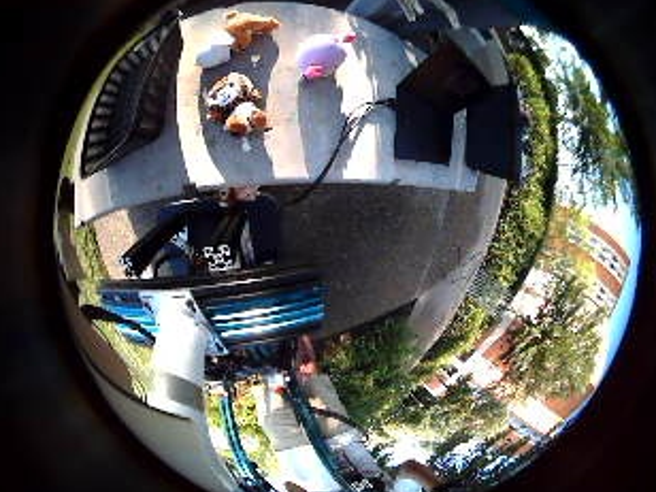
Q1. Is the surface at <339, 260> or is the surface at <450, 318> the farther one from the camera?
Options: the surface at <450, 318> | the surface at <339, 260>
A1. the surface at <450, 318>

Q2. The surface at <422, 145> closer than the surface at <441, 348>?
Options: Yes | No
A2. Yes

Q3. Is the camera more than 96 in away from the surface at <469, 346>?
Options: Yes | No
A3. Yes

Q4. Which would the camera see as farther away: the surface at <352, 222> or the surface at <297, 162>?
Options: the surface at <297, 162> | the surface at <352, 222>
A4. the surface at <352, 222>

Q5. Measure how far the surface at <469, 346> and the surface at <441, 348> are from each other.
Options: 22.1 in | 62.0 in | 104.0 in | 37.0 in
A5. 37.0 in

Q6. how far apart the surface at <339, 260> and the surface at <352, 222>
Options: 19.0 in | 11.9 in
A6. 11.9 in

